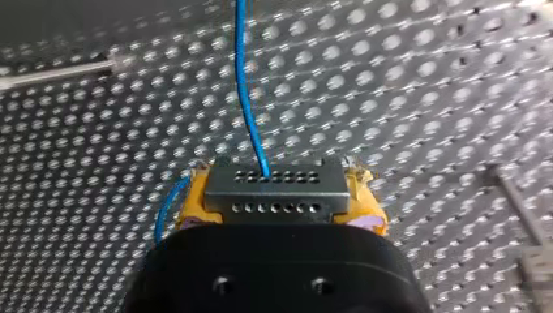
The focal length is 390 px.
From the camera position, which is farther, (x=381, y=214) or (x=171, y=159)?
(x=171, y=159)

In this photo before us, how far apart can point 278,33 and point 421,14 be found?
0.309 ft

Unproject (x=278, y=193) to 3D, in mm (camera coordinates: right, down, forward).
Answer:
(1, 10, 117)

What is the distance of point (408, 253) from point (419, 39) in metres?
0.16

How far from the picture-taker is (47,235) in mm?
416

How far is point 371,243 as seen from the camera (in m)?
0.08

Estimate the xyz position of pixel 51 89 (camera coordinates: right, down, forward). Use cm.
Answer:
(-19.6, -6.3, 34.3)

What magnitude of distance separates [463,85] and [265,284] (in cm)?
23.2

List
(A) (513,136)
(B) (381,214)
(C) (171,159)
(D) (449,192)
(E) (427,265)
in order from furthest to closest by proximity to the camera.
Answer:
(C) (171,159)
(E) (427,265)
(D) (449,192)
(A) (513,136)
(B) (381,214)

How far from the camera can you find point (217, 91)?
0.30m

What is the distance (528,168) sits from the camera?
0.26 metres

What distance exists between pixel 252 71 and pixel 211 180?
181mm

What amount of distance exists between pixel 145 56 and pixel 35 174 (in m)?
0.18

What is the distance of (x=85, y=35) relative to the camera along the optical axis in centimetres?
31.6

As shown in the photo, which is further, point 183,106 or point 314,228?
point 183,106

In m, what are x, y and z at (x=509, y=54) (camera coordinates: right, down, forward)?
(0.144, -0.066, 0.242)

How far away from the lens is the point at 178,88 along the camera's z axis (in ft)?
1.02

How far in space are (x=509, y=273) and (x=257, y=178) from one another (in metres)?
0.26

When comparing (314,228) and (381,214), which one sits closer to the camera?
(314,228)

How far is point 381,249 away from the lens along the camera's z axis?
83mm

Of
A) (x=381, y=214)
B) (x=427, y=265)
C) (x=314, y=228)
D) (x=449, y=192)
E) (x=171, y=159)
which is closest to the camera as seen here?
(x=314, y=228)

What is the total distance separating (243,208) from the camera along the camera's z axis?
0.391 feet

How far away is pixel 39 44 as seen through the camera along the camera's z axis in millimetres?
331
